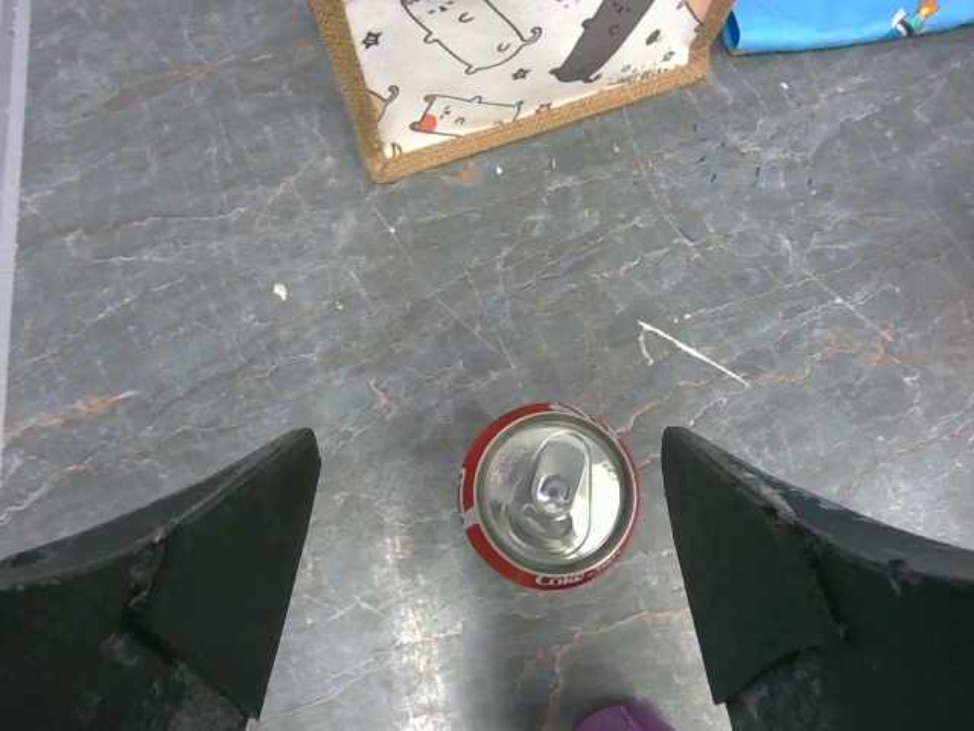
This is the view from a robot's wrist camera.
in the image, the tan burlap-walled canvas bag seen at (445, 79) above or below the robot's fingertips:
above
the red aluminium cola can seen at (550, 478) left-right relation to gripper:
right
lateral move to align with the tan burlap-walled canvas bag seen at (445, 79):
2.2 cm to the left
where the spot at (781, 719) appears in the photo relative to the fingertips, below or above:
below
